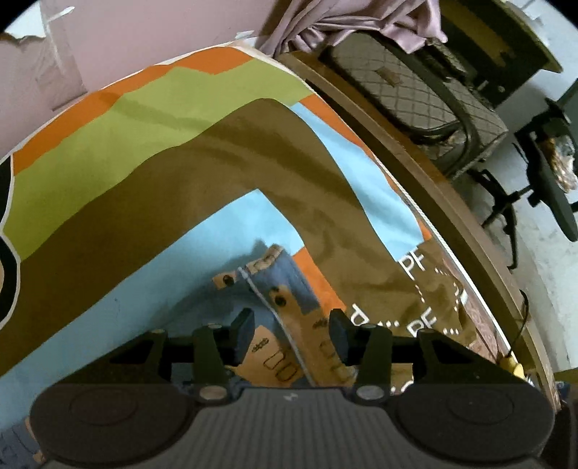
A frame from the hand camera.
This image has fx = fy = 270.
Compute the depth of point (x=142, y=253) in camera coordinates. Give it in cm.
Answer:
16 cm.
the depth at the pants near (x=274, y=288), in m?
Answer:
0.17 m.
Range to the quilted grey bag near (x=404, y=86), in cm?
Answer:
31 cm.
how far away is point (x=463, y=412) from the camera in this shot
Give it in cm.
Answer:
4 cm.
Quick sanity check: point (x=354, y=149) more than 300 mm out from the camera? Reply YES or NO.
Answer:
NO.
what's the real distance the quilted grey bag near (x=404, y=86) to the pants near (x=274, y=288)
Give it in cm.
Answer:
34 cm.
